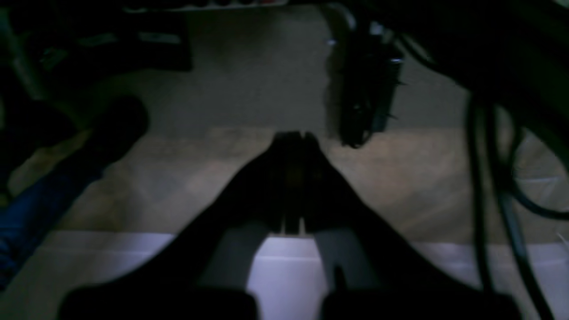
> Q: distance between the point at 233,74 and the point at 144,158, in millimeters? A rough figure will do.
Approx. 452 mm.
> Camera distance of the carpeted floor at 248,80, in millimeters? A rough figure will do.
Approx. 629 mm.
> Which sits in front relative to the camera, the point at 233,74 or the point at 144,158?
The point at 233,74.
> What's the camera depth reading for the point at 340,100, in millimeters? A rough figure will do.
Approx. 647 mm.
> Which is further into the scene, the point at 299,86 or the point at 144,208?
The point at 144,208.
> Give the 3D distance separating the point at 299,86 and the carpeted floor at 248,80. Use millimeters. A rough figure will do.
Approx. 133 mm.
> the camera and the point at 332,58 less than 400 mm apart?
No.
